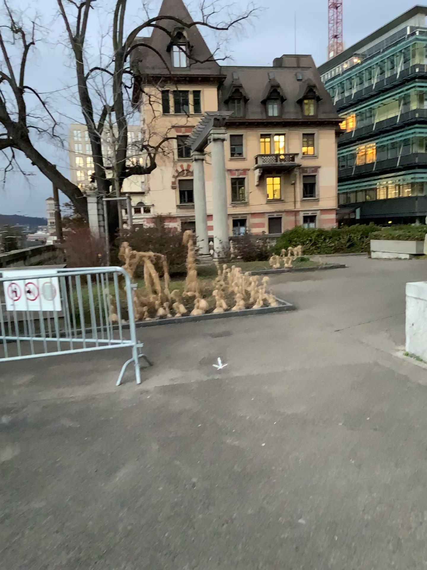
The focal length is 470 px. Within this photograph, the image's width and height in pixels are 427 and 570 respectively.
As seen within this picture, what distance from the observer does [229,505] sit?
97.7 inches

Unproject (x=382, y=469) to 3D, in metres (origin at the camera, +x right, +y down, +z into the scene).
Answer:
(0.97, 1.09, 2.70)

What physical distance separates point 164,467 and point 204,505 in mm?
496

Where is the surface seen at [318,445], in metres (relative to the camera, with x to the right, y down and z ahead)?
(0.68, 1.07, 3.03)

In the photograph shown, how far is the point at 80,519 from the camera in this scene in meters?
2.47

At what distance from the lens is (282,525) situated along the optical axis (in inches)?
89.7

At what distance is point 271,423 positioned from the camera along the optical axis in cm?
342

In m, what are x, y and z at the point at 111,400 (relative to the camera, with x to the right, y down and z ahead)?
(-0.89, 1.07, 4.13)

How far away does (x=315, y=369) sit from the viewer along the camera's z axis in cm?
452

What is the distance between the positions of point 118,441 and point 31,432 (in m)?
0.78

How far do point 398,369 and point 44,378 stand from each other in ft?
11.4

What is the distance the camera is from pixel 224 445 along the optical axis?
3.15 meters

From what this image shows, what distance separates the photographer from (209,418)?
11.8ft

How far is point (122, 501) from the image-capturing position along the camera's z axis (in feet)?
8.54

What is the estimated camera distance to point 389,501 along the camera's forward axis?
2.41m
